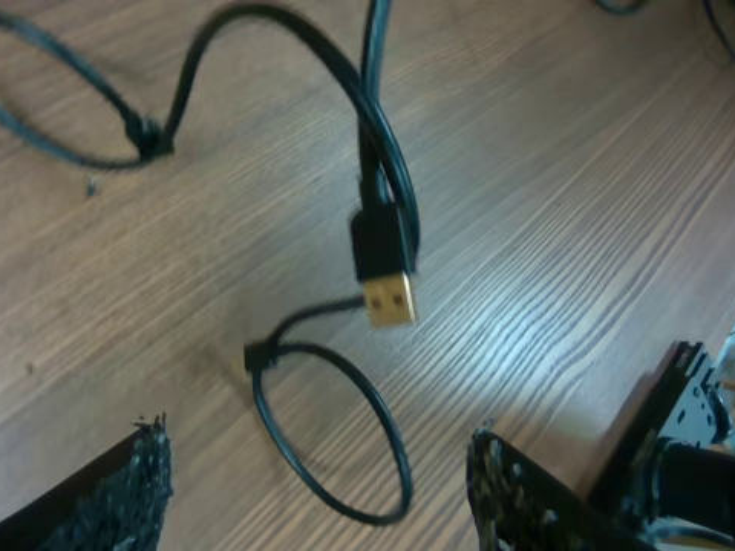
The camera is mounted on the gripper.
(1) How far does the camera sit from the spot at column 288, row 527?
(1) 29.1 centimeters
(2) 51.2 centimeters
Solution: (1) 29.1 centimeters
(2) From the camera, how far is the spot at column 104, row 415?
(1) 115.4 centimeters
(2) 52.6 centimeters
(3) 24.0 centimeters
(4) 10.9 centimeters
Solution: (3) 24.0 centimeters
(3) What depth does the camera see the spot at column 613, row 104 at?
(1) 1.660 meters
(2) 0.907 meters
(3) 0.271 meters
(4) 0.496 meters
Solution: (4) 0.496 meters
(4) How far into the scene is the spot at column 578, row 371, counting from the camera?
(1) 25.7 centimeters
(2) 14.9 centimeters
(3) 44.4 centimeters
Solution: (3) 44.4 centimeters
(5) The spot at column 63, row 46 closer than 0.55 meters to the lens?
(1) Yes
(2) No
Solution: (1) Yes
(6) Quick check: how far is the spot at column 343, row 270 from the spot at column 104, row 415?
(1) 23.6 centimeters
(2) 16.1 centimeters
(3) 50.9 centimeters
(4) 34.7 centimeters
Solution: (2) 16.1 centimeters
